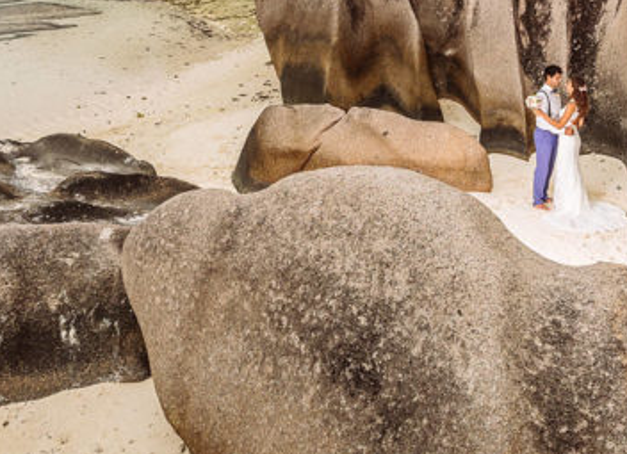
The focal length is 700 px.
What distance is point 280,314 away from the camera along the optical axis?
3.53m

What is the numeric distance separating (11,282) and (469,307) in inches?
127

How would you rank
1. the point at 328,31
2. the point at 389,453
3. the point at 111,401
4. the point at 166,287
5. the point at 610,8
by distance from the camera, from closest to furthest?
the point at 389,453 < the point at 166,287 < the point at 111,401 < the point at 610,8 < the point at 328,31

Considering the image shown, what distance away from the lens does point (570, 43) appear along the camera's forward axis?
8.01 meters

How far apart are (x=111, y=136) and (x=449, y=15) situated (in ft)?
17.3

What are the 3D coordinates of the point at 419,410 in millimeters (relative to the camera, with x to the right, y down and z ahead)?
(464, 779, 3159)

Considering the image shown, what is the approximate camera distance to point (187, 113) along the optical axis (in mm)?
11156

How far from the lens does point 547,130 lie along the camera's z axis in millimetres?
7185

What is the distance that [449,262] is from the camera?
11.0 ft

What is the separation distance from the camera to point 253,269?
145 inches

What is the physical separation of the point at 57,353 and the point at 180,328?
4.69 ft

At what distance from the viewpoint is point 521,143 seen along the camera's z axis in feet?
28.6

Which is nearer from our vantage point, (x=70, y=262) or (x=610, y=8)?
(x=70, y=262)

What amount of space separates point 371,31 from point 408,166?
3.08 metres

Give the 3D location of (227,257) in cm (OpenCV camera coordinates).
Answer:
(-46, 15, 384)

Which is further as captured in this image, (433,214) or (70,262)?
(70,262)

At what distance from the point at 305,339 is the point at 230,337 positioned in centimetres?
46

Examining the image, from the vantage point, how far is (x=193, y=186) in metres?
7.68

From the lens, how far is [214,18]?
17645 millimetres

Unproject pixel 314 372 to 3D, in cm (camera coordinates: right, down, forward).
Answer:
(1, 66, 338)

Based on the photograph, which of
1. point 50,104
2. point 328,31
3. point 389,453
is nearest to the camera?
point 389,453

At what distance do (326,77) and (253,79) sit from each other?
277cm

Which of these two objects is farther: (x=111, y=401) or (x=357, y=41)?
(x=357, y=41)
